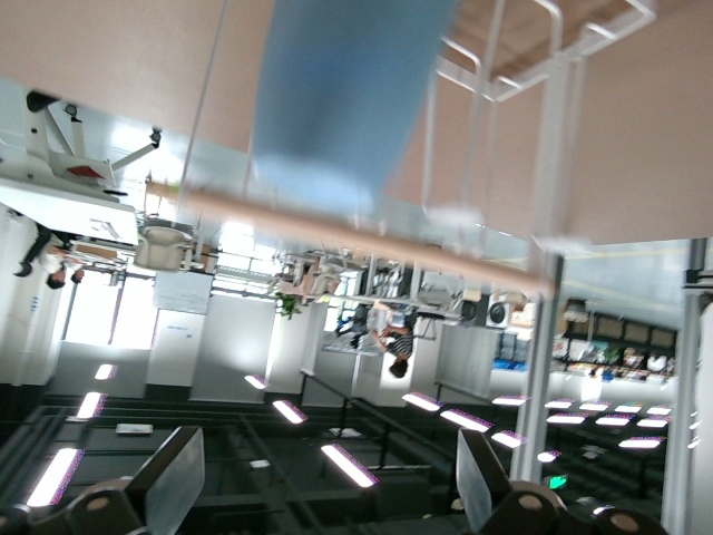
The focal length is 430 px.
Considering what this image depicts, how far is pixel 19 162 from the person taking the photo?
1.412 metres

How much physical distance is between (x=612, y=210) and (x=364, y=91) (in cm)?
59.5

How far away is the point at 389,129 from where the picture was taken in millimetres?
186

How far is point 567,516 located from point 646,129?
409 millimetres

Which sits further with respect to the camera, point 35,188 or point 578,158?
point 35,188

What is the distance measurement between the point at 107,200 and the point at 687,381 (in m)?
1.956

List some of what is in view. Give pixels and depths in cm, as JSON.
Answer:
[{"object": "light-blue cup", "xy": [347, 100], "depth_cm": 17.9}]

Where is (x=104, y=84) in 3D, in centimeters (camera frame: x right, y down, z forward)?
(-28.6, -21.0, 47.8)

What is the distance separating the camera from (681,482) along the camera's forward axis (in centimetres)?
117.2

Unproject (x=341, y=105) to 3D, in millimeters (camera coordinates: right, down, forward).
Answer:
(-8, -69, 179)

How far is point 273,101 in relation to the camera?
18.7cm

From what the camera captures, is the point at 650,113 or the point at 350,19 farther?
the point at 650,113

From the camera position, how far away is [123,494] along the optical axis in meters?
0.108

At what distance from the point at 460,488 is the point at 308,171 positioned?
0.133m

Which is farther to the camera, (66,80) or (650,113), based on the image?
(66,80)

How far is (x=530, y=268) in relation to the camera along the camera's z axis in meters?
0.284

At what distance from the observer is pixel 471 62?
0.334 m

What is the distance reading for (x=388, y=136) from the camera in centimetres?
18.6
